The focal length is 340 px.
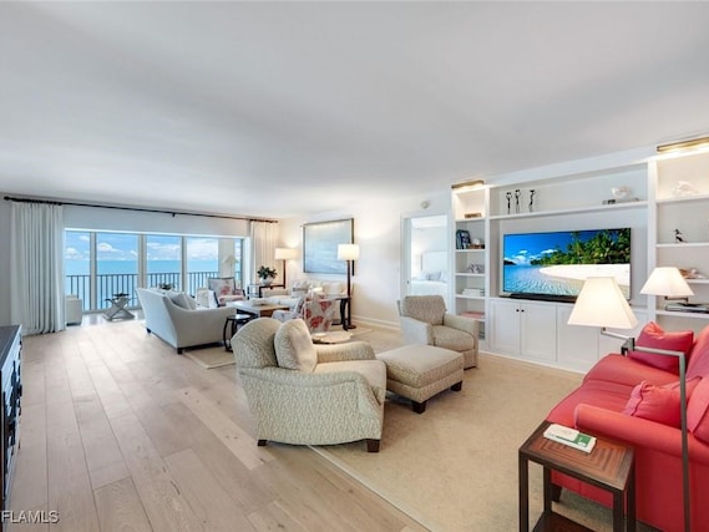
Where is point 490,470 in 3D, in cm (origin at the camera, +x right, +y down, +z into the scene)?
(84, 126, 203)

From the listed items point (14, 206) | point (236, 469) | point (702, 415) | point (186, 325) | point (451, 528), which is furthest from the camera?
point (14, 206)

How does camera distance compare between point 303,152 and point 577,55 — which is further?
point 303,152

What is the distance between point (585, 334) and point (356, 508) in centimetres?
321

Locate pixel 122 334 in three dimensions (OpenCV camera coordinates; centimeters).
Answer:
(-386, 115, 584)

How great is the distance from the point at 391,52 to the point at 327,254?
581 centimetres

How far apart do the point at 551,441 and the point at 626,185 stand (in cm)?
348

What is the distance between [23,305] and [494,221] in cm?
758

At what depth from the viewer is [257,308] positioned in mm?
5281

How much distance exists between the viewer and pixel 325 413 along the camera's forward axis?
2.27m

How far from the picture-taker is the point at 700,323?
10.3 feet

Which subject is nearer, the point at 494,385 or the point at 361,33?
the point at 361,33

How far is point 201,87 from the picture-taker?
7.32 feet

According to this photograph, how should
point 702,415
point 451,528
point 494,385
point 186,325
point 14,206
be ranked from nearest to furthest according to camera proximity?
point 702,415 → point 451,528 → point 494,385 → point 186,325 → point 14,206

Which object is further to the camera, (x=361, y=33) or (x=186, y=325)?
(x=186, y=325)

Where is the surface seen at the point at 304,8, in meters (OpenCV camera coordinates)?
(-0.22, -1.14, 1.50)

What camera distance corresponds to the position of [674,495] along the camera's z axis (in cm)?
133

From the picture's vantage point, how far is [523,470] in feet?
4.50

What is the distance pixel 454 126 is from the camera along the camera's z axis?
2787 mm

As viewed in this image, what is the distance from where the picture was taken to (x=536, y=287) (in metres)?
4.11

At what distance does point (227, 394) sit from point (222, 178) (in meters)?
2.79

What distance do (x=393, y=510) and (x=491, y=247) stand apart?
3.57m

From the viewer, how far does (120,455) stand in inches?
90.8
